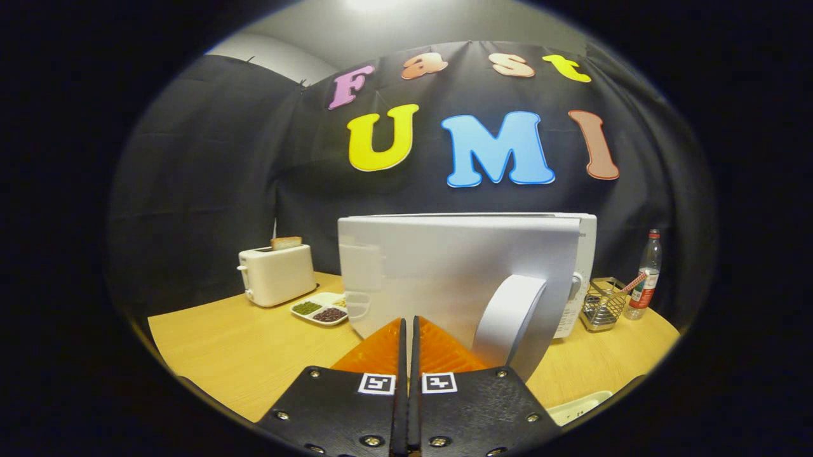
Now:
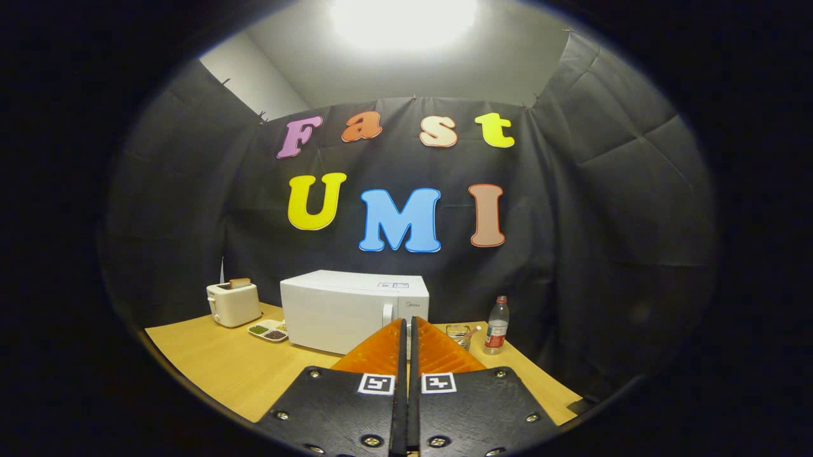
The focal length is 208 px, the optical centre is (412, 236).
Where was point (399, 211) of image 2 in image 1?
[494, 135]
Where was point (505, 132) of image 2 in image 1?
[577, 70]
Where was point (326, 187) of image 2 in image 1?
[395, 121]
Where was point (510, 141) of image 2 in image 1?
[586, 77]
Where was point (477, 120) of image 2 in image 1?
[545, 59]
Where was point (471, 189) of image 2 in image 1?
[571, 114]
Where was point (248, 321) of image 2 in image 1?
[295, 297]
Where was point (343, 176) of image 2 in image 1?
[414, 107]
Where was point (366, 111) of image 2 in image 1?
[422, 53]
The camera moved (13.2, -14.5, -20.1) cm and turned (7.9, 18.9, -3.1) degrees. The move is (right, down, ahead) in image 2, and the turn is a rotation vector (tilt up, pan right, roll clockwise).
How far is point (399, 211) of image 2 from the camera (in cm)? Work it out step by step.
In image 1: (494, 135)
Lens distortion: too large to triangulate
Depth ~ 84.6 cm
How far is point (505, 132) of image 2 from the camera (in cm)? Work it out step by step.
In image 1: (577, 70)
Lens distortion: too large to triangulate
Depth ~ 85.9 cm
